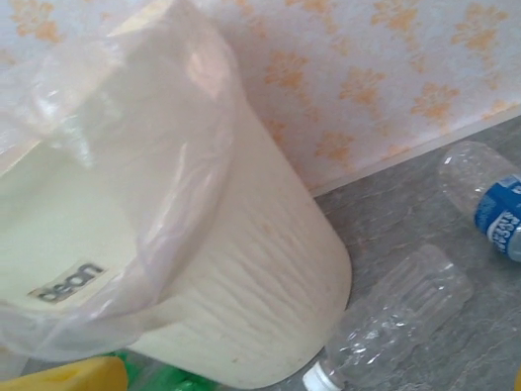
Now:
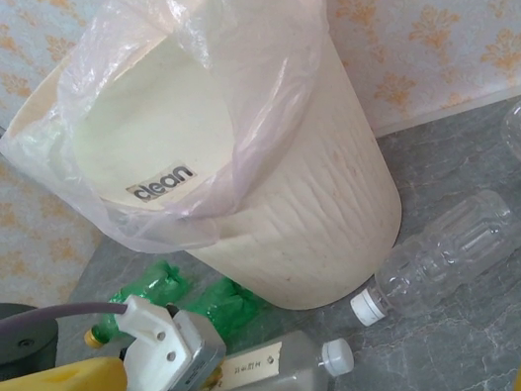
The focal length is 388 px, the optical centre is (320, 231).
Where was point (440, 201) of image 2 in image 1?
[388, 255]
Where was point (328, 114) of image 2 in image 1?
[252, 187]
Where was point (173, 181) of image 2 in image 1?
[81, 280]
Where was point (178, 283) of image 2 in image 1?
[127, 370]
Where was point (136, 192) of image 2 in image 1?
[41, 296]
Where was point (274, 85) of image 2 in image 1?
[175, 172]
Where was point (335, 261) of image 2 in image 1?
[283, 335]
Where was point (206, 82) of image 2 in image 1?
[94, 179]
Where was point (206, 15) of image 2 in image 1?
[84, 111]
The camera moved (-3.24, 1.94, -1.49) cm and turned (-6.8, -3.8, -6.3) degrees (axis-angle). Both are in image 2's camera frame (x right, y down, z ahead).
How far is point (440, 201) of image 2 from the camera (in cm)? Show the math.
Match in image 1: (388, 255)
Lens distortion: small
With the camera's turn undone = (388, 255) rotated by (6.8, 3.8, 6.3) degrees = (414, 218)
Disparity in x = 414 - 440 = -26 px
Pixels from centre = 414 - 320 = 94 px
Depth = (focal length × move right - pixels from centre × move ahead) / disparity = (388 × (-3.24) - 94 × (-1.49)) / (-26) = (-1257.12 - (-140.06)) / (-26) = -1117.06 / (-26) = 43.0 cm
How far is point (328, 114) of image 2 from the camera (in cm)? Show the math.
Match in image 1: (252, 187)
Lens distortion: small
With the camera's turn undone = (252, 187) rotated by (6.8, 3.8, 6.3) degrees = (285, 134)
Disparity in x = 285 - 328 = -43 px
Pixels from centre = 285 - 320 = -35 px
Depth = (focal length × move right - pixels from centre × move ahead) / disparity = (388 × (-3.24) - (-35) × (-1.49)) / (-43) = (-1257.12 - 52.15) / (-43) = -1309.27 / (-43) = 30.4 cm
